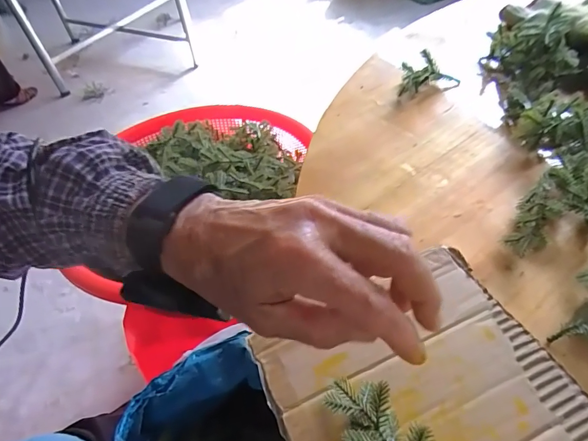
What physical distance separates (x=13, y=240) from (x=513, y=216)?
0.375 m

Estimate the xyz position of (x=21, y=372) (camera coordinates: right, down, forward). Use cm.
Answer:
(-72.5, 40.5, 104.8)

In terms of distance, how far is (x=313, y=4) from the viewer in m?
2.484

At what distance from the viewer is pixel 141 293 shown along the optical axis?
25.3cm

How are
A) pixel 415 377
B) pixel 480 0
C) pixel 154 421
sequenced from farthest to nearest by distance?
pixel 480 0 > pixel 154 421 > pixel 415 377

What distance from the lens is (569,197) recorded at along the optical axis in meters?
0.316

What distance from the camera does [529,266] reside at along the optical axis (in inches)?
12.17

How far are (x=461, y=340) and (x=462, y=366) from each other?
18 mm

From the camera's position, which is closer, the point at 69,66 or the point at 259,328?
the point at 259,328

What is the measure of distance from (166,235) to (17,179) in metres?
0.115

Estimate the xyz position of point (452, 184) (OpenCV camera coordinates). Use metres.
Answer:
(0.147, -0.032, 0.378)

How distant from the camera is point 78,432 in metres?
0.431

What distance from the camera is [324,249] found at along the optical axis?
0.180 m

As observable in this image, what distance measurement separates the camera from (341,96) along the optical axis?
50.1 cm

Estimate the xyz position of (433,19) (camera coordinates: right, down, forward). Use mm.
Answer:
(211, -302, 635)

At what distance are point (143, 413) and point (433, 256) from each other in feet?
0.942

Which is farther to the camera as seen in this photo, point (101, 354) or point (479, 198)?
point (101, 354)

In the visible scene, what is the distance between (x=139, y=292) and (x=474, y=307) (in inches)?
8.94

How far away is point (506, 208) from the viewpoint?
1.152 feet

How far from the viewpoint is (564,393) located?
0.237m

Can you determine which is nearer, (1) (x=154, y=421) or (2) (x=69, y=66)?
(1) (x=154, y=421)

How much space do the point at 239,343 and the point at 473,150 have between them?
295mm

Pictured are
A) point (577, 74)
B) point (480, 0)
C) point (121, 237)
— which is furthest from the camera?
point (480, 0)
